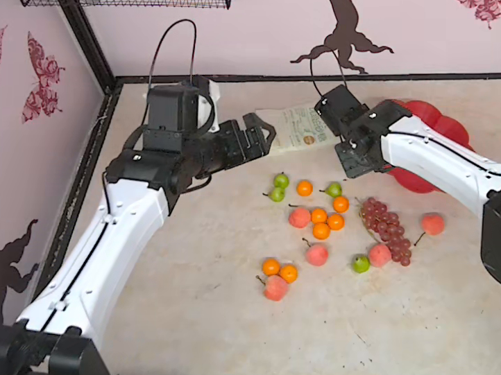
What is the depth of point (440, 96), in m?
1.20
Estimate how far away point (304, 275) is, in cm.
92.2
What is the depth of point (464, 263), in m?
0.94
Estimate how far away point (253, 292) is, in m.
0.90
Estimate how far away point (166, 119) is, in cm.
61.9
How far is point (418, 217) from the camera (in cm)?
99.1
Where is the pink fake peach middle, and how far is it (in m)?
(316, 254), 0.906 m
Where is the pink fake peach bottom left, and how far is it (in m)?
(275, 288), 0.867 m
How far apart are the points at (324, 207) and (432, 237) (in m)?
0.22
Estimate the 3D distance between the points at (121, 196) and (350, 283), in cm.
50.5
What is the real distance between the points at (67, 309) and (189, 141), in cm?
27.9
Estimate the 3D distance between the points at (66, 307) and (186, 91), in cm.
28.9
